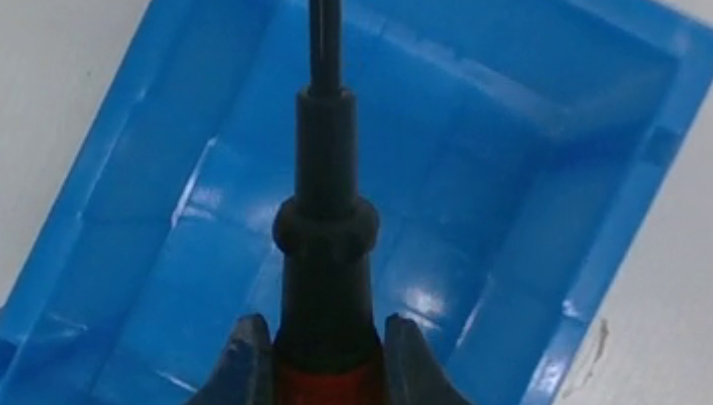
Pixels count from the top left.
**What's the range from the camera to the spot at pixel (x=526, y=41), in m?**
I'd say 0.298 m.

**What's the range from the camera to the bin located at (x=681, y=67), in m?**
I'd say 0.245 m.

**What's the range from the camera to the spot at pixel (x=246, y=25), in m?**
I'd say 0.321 m.

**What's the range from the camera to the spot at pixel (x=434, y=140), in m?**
I'd say 0.353 m.

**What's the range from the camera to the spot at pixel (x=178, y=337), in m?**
I'd say 0.351 m.

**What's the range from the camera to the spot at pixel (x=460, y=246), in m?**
I'd say 0.352 m.

